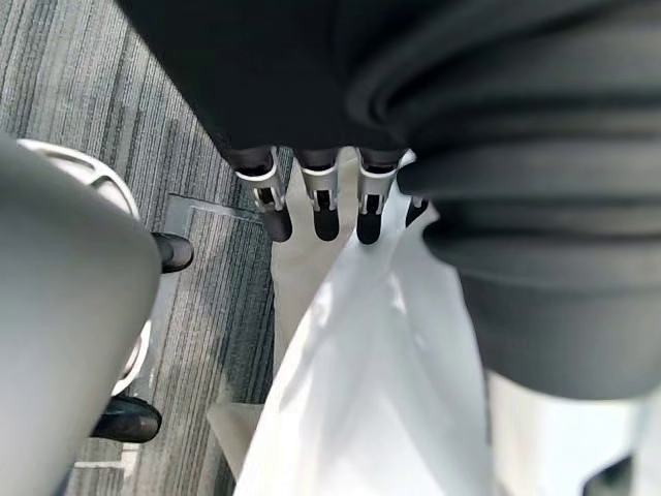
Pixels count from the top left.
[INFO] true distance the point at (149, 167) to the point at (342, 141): 512 mm
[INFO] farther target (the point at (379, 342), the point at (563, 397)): the point at (379, 342)
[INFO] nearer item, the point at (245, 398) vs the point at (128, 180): the point at (128, 180)
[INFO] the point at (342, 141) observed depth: 86 mm
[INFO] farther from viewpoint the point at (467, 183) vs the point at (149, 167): the point at (149, 167)
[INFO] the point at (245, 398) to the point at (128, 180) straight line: 416 mm
